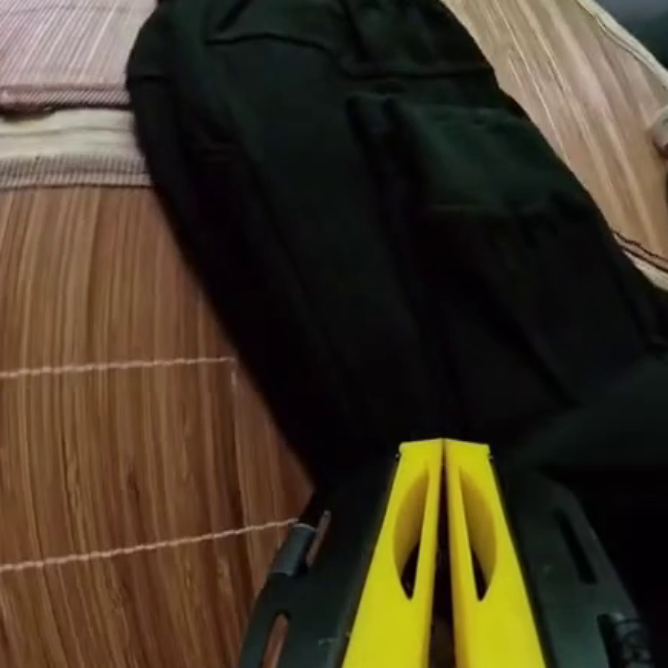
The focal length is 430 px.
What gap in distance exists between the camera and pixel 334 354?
0.185 meters

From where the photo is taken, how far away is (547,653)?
51 millimetres

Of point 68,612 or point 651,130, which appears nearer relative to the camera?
point 68,612

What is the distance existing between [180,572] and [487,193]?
0.252 meters

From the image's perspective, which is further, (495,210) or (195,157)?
(495,210)

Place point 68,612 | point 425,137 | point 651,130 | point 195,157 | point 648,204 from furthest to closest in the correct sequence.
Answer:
1. point 651,130
2. point 648,204
3. point 425,137
4. point 195,157
5. point 68,612

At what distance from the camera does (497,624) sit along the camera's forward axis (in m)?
0.059

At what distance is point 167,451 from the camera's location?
6.52 inches

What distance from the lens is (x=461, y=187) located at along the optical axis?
23.8 centimetres

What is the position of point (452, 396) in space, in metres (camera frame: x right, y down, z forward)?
(0.058, 0.029, 0.204)

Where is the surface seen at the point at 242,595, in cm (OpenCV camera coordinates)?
(-4.3, 10.4, 15.8)

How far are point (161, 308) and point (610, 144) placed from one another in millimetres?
584

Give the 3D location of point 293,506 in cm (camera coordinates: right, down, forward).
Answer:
(-2.0, 7.2, 17.8)

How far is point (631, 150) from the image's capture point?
0.535 m

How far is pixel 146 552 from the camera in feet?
0.491

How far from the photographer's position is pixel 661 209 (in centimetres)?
51.2

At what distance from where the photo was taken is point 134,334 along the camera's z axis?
0.174m

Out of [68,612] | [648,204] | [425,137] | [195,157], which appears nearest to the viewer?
[68,612]

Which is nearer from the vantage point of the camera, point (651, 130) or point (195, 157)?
point (195, 157)

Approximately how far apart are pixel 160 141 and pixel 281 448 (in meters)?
0.152

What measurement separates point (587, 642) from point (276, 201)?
0.194 metres

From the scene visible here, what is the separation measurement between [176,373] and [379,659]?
144 millimetres

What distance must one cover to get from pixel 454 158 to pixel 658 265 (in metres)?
0.359
